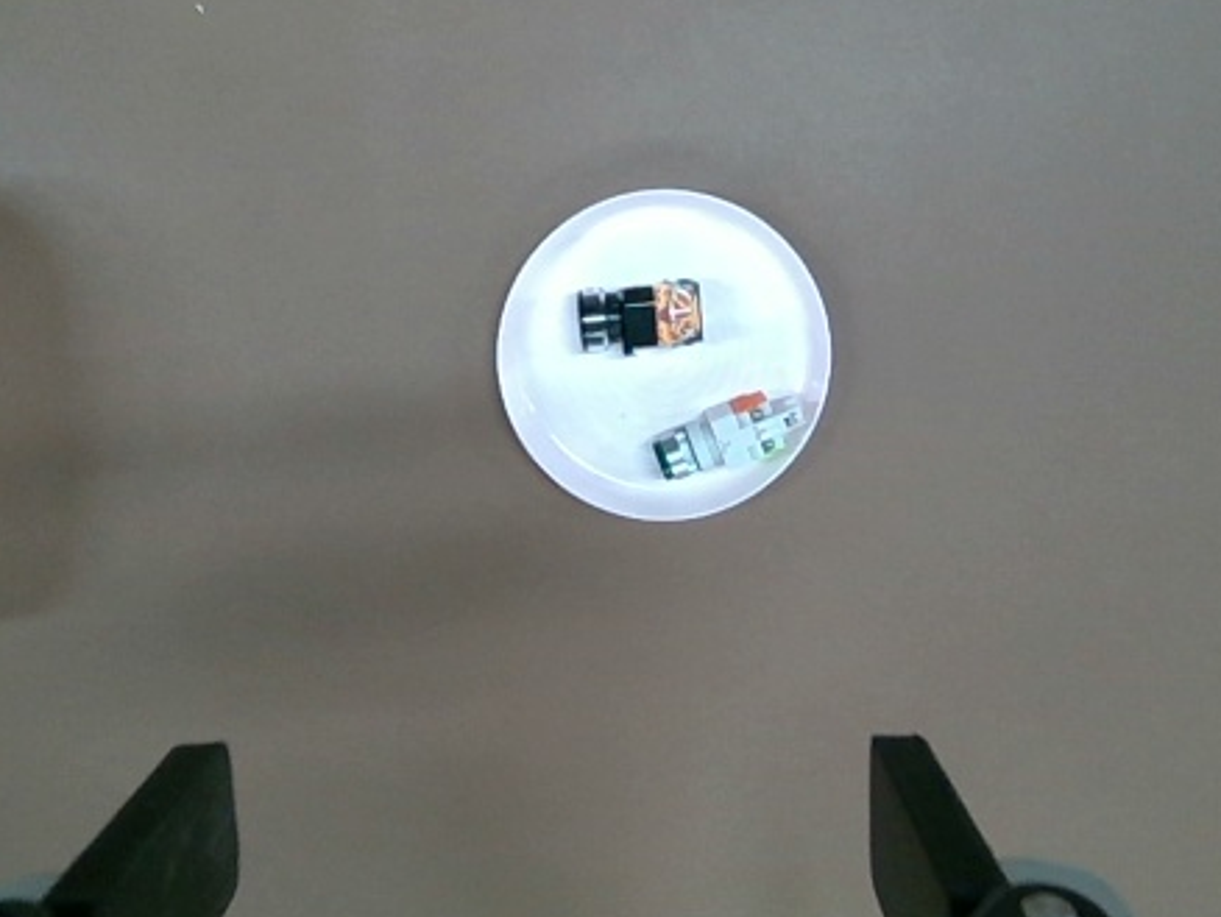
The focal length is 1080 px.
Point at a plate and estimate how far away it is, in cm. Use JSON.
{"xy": [589, 411], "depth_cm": 61.6}
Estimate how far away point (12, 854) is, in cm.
65.9
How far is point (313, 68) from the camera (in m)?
0.596
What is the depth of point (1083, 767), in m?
0.644
